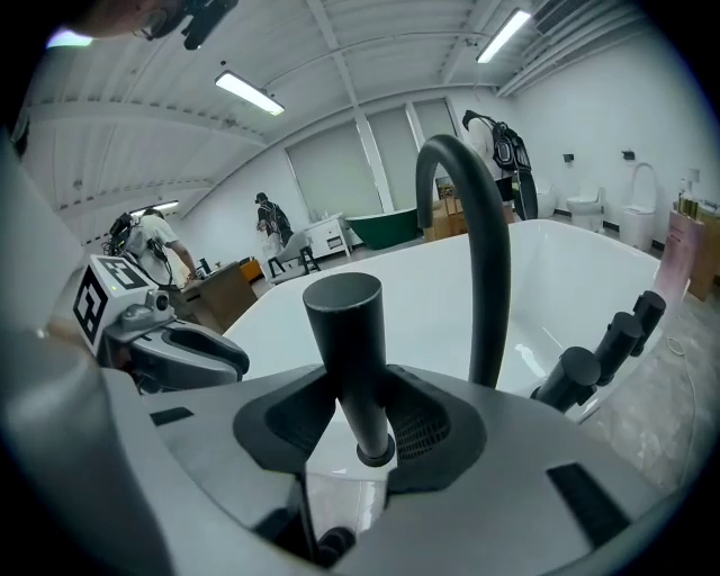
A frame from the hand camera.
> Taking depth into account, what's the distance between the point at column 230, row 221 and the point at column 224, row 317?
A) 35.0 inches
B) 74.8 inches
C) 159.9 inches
C
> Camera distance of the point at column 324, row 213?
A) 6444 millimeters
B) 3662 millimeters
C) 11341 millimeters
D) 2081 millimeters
B
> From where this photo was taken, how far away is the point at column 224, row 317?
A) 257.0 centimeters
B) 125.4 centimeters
B
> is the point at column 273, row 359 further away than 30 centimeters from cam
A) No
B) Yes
B
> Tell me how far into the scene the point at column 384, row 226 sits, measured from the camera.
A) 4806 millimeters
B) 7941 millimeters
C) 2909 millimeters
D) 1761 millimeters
C
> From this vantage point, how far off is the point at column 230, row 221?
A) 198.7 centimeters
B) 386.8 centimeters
B
